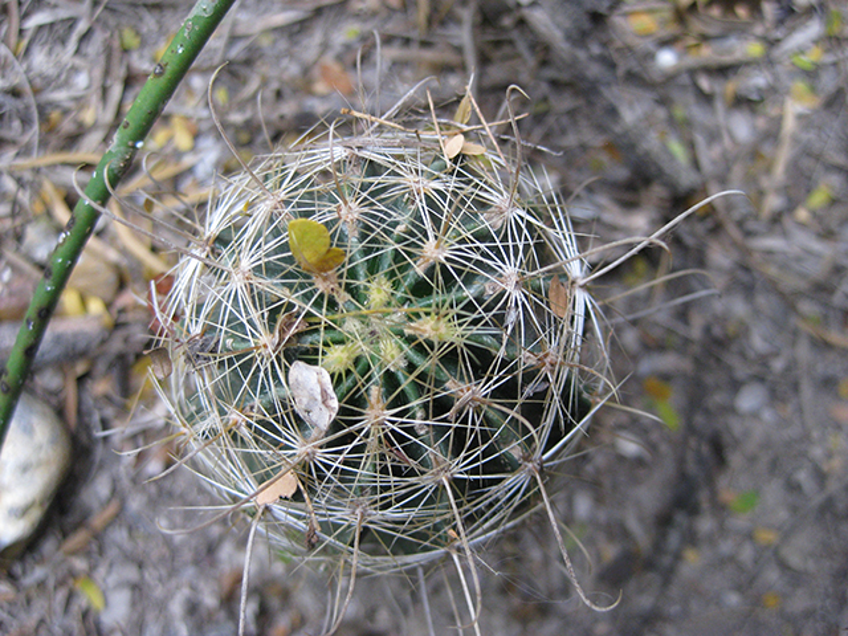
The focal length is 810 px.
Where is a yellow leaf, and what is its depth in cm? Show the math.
Position in the image: (313, 247)
Edges: (290, 221), (331, 269)
Size in pixels = sqrt((331 - 290)^2 + (269 - 221)^2) = 63 px
True size ≈ 1.2 cm
Distance from the camera = focal length * true size / size in pixels = 810 * 1.2 / 63 = 15.4 cm
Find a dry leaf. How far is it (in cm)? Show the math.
Position in the image: (313, 395)
Edges: (298, 361), (326, 431)
Size in pixels = sqrt((326 - 298)^2 + (431 - 361)^2) = 75 px
True size ≈ 1.4 cm
Distance from the camera = focal length * true size / size in pixels = 810 * 1.4 / 75 = 15.1 cm
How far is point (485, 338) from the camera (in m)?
0.161
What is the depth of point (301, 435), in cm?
15.8
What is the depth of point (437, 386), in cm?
16.0
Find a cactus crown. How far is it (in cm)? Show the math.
Position in the image: (382, 343)
Edges: (298, 550), (469, 129)
Size in pixels = sqrt((469 - 298)^2 + (550 - 129)^2) = 454 px
True size ≈ 9.2 cm
Distance from the camera = focal length * true size / size in pixels = 810 * 9.2 / 454 = 16.4 cm
